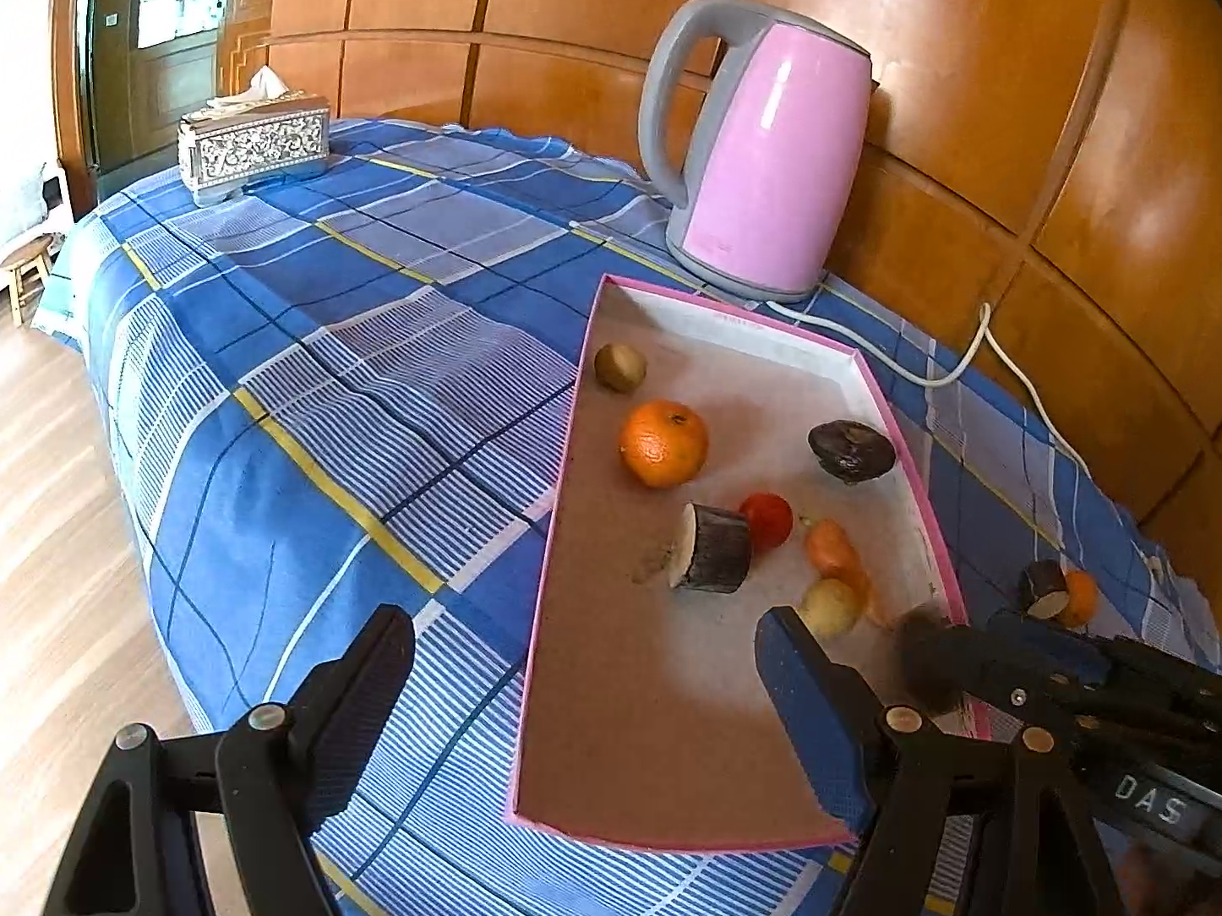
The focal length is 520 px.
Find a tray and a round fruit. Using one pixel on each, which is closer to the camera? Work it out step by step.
Tray: at (651, 738), depth ≈ 15.9 cm
Round fruit: at (664, 438), depth ≈ 21.4 cm
Comparison: 15.9 < 21.4
Closer to the camera: tray
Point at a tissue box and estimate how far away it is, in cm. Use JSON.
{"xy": [247, 144], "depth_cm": 37.8}
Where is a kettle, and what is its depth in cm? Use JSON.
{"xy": [758, 197], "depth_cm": 34.4}
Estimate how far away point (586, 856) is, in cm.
14.0
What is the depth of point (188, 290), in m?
0.281
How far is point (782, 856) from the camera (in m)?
0.136
